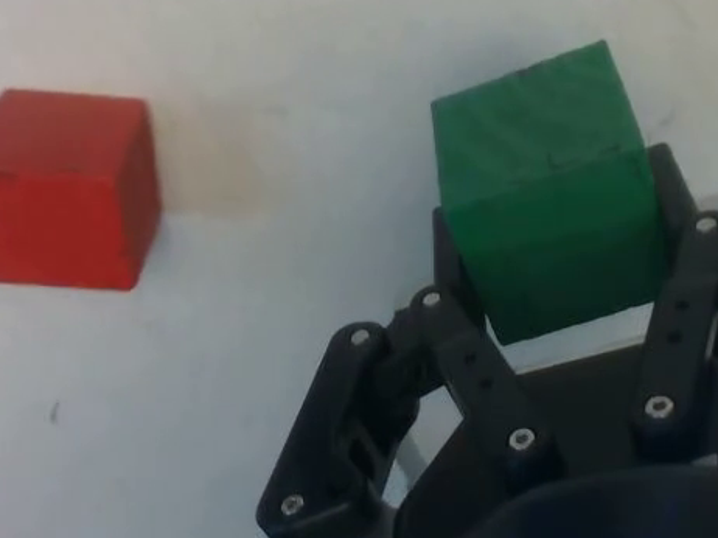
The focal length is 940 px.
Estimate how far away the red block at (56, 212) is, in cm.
32.2
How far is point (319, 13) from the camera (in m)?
0.308
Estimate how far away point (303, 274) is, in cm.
38.4
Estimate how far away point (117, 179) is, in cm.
30.0
